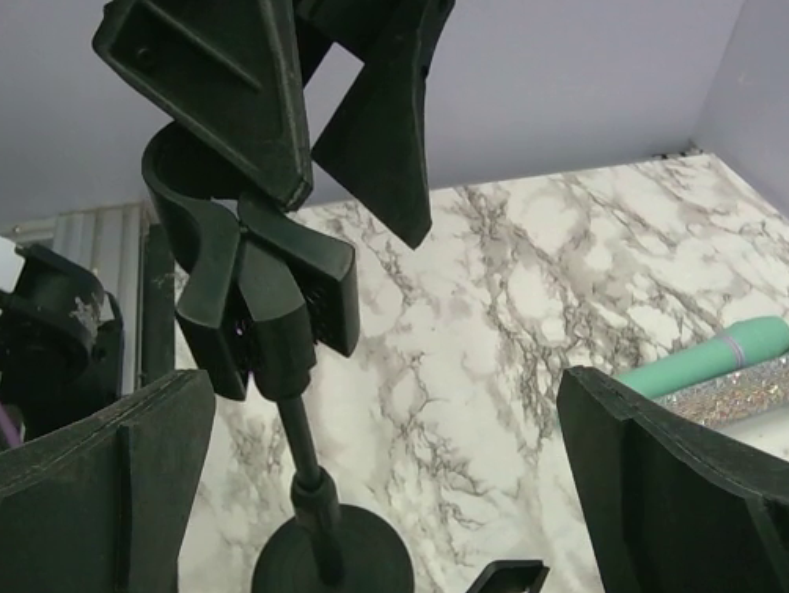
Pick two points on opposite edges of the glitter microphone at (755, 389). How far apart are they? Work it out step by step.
Real size: about 3.9 cm
Edges: (749, 367), (762, 412)
Size in pixels = sqrt((762 - 749)^2 + (412 - 367)^2) = 47 px
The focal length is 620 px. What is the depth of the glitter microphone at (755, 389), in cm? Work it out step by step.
Depth = focal length * real size / size in pixels = 620 * 3.9 / 47 = 51.4 cm
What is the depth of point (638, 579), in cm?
10.0
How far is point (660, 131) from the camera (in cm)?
85.2
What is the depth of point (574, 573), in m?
0.432
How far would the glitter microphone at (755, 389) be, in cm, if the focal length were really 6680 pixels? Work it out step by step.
Depth = focal length * real size / size in pixels = 6680 * 3.9 / 47 = 554.3 cm
